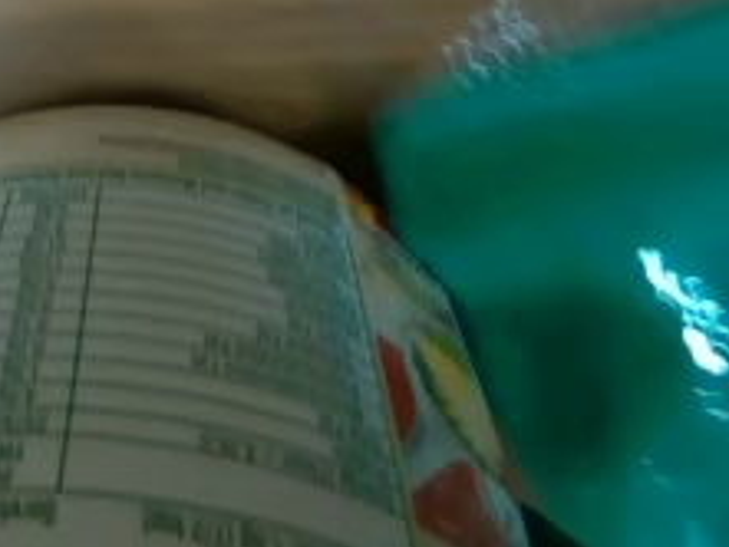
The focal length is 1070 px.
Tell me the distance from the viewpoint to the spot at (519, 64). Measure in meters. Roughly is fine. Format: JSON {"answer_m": 0.10}
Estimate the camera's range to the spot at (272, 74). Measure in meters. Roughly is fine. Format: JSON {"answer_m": 0.10}
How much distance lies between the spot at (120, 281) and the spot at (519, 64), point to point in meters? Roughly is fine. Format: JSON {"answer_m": 0.04}
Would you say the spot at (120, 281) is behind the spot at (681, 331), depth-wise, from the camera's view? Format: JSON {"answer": false}
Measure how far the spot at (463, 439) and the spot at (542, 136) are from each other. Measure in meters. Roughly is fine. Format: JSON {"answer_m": 0.03}
